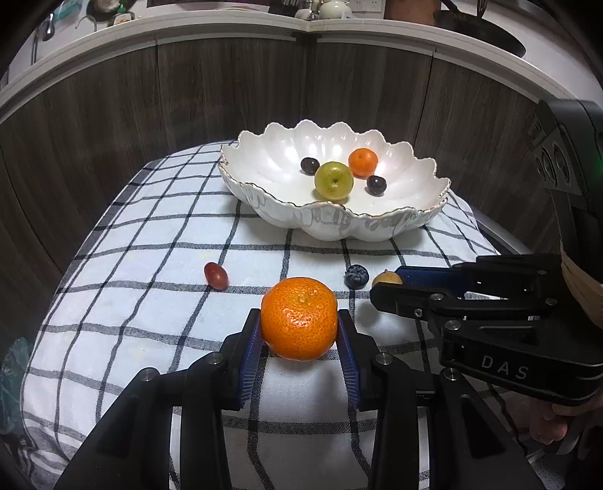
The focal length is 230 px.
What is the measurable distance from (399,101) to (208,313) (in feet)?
1.90

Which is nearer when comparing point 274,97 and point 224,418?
point 224,418

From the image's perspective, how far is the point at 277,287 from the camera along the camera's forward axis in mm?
118

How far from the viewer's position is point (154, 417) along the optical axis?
48 millimetres

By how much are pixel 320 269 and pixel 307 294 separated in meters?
0.10

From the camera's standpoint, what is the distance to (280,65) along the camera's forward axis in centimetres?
49.1

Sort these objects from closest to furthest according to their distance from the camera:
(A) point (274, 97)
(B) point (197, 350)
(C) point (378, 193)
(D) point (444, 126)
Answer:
(B) point (197, 350) < (C) point (378, 193) < (D) point (444, 126) < (A) point (274, 97)

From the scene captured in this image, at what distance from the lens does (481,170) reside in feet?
1.20

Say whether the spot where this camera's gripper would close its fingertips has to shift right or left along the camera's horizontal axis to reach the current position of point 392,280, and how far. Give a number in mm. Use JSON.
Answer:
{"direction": "right", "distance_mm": 62}

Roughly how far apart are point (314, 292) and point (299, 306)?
0.01 meters

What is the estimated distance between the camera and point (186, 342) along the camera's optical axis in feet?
0.50

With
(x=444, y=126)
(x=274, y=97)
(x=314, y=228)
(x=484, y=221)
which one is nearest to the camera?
(x=314, y=228)

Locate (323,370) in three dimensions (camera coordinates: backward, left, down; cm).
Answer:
(-14.5, -1.7, 7.8)

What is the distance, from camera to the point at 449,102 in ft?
1.11

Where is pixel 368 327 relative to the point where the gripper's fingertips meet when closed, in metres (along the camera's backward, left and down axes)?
(-0.040, -0.055, 0.021)

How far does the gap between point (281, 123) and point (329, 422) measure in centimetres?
73.1

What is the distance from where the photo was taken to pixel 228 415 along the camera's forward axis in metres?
0.12

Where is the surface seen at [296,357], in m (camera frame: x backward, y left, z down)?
(-0.105, 0.001, 0.049)

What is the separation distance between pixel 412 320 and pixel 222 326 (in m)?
0.15

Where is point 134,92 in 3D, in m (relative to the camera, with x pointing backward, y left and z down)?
(-0.294, 0.338, -0.338)

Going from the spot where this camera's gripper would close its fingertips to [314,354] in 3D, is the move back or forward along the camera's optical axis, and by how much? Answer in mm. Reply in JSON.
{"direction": "back", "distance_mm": 26}

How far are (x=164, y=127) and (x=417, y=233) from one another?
54.0 centimetres

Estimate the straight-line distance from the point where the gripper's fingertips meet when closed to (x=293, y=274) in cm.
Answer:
7.9

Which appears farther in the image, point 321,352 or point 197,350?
point 197,350

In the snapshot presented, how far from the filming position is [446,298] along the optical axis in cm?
9.4

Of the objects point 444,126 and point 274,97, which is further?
point 274,97

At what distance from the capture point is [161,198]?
0.28m
